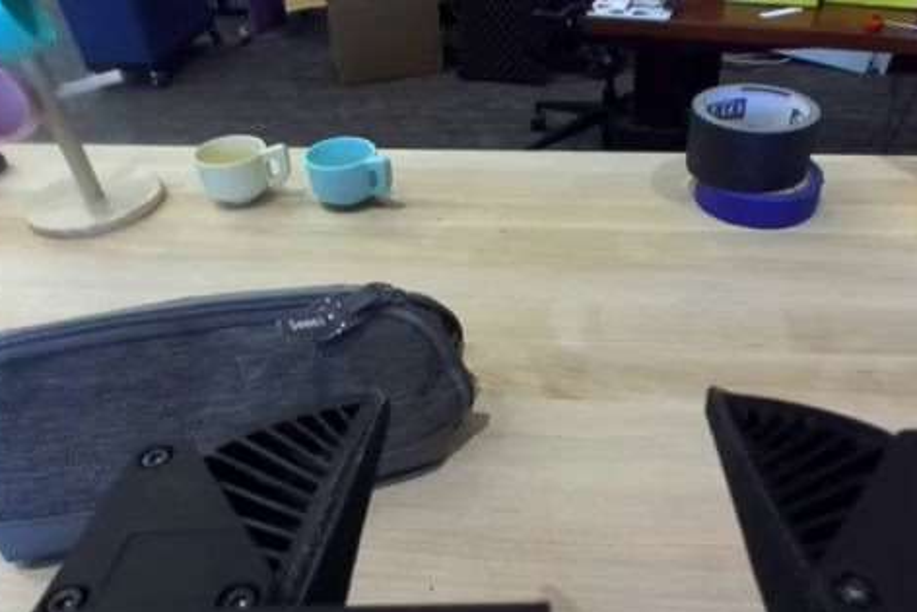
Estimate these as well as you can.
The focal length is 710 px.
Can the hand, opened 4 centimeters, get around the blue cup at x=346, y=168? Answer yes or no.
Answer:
No
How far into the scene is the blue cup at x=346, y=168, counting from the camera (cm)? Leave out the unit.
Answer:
53.8
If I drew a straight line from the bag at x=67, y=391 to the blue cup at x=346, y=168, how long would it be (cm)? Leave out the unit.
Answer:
28.6
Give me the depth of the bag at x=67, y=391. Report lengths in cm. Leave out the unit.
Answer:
30.1
